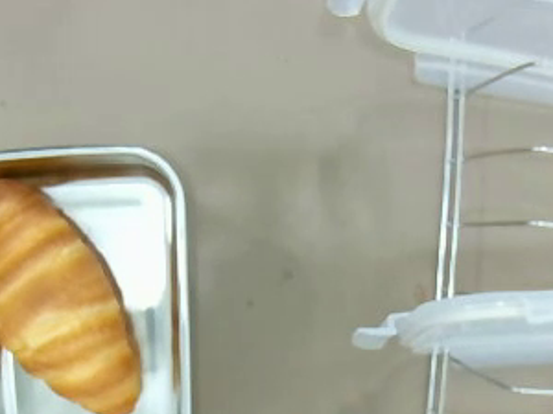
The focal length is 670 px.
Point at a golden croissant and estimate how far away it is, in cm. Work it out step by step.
Location: (54, 300)
Edge pixels: (12, 181), (88, 410)
Size in pixels = sqrt((88 - 12)**2 + (410 - 181)**2) = 241 px
Actual size ~ 13.2 cm
Depth = focal length * actual size / size in pixels = 670 * 13.2 / 241 = 36.7 cm
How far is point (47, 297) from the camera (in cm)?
33.5
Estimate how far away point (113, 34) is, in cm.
36.3
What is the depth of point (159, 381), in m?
0.39
